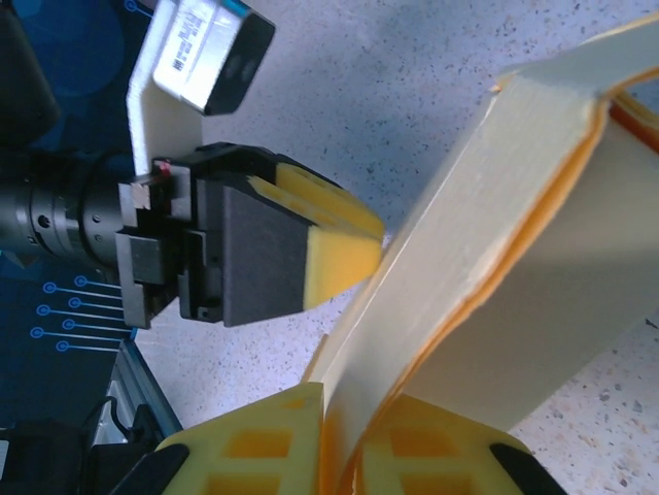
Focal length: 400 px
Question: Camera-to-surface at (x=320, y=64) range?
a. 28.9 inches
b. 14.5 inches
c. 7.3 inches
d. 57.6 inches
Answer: b

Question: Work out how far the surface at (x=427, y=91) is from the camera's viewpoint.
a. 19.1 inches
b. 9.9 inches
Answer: b

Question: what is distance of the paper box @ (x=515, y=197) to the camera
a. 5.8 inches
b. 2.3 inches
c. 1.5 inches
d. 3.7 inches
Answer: b

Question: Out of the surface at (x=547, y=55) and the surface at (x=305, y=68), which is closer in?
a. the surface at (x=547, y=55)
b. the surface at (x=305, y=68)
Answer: a

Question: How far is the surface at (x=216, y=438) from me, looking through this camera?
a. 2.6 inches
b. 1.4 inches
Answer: a

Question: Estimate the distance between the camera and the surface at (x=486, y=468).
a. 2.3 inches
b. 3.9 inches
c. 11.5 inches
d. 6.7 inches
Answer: a

